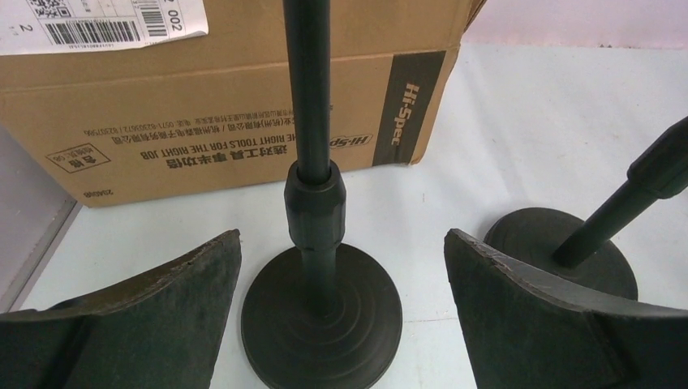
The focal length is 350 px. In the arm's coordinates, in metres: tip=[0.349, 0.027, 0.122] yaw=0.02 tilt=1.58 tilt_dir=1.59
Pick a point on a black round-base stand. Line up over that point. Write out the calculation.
Black round-base stand: at (320, 320)
Where the gripper would land: (342, 239)
Gap right in the picture ~ -0.014 m
Gap up in the picture ~ 0.001 m
Picture right, in the arm's axes = (cos(yaw), sin(yaw)) = (cos(0.02), sin(0.02)) = (1.000, 0.020)
Picture up, in the arm's axes = (-sin(yaw), cos(yaw)) = (-0.020, 1.000)
Move = gap right * picture right + gap up * picture up = -0.014 * (1.000, 0.020) + 0.001 * (-0.020, 1.000) = (-0.014, 0.001) m
New position = tip + move = (0.349, 0.027) + (-0.014, 0.001) = (0.335, 0.028) m
Length of the move = sqrt((-0.014)**2 + 0.001**2) = 0.014 m
Lined up already (within 0.02 m)? 0.014 < 0.02, so yes
